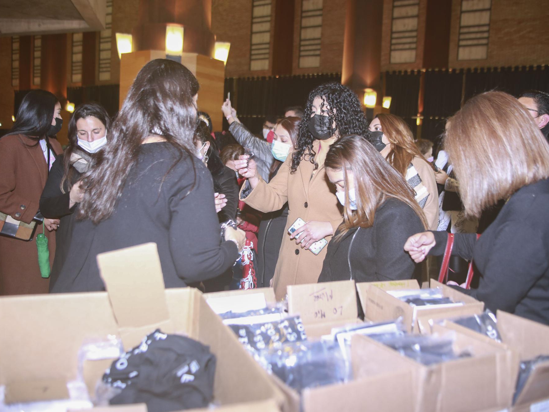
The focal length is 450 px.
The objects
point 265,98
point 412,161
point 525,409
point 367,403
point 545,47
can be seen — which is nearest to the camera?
point 367,403

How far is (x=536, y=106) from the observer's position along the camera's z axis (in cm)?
272

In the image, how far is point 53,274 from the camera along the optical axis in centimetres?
226

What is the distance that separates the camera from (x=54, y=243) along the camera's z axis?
279 cm

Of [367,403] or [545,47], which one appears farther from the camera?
[545,47]

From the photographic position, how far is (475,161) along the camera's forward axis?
141 cm

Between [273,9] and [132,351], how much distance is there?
1492 cm

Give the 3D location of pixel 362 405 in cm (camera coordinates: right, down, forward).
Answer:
(15, 34, 78)

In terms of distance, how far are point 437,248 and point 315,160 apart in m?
0.92

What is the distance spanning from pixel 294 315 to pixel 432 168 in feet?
7.36

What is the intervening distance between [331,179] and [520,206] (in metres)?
0.82

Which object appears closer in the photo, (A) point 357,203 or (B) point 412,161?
(A) point 357,203

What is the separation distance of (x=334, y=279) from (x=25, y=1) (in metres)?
3.41

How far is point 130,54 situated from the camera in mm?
5836

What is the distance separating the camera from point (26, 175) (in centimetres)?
272

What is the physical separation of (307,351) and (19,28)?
4.72 meters

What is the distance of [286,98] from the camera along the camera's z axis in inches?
543

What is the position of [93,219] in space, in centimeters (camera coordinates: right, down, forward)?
(-56, 4, 140)

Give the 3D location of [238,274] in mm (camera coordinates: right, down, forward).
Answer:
(-281, 535, 3529)

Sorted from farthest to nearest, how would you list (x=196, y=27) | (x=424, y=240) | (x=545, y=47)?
1. (x=545, y=47)
2. (x=196, y=27)
3. (x=424, y=240)

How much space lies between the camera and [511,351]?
35.6 inches

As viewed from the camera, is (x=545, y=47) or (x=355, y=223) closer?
(x=355, y=223)

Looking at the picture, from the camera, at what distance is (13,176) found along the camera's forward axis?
266 cm
